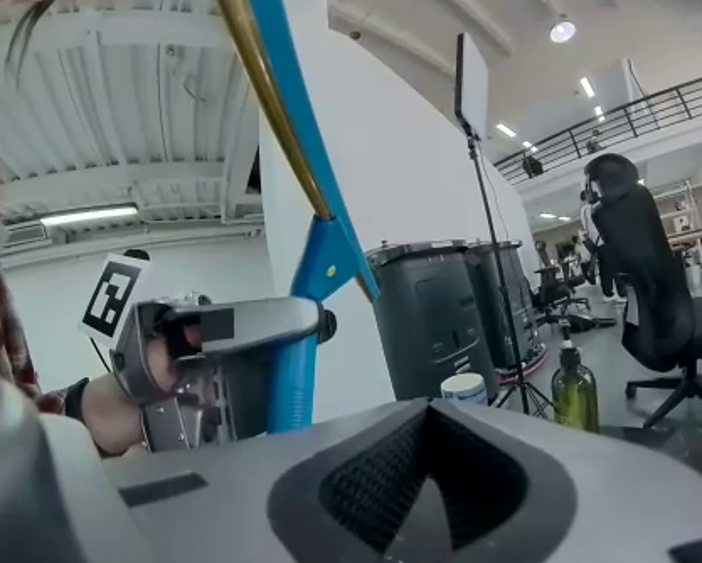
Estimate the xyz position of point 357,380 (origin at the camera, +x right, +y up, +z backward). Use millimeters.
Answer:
(11, -301, -764)

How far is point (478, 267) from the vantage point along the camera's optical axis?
155.2 centimetres

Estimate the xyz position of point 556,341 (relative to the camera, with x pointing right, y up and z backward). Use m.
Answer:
(1.956, -0.610, -1.905)

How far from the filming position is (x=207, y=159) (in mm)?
2729

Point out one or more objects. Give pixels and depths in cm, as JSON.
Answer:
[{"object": "squeegee", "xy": [281, 75], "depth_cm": 8.8}]

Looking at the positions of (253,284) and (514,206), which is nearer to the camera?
(514,206)

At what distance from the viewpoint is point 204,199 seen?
3.54 meters

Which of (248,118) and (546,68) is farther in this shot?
(546,68)

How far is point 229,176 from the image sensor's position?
8.991 ft

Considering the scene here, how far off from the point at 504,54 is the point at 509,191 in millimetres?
4135

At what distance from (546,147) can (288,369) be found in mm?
6764

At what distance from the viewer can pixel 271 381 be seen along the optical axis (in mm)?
174

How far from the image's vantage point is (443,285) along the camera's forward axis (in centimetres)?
116.0

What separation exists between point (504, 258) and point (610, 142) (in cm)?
489.8

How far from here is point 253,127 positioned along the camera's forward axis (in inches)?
79.98

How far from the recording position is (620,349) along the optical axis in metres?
1.20

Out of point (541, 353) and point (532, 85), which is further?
point (532, 85)

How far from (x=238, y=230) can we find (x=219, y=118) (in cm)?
211.4
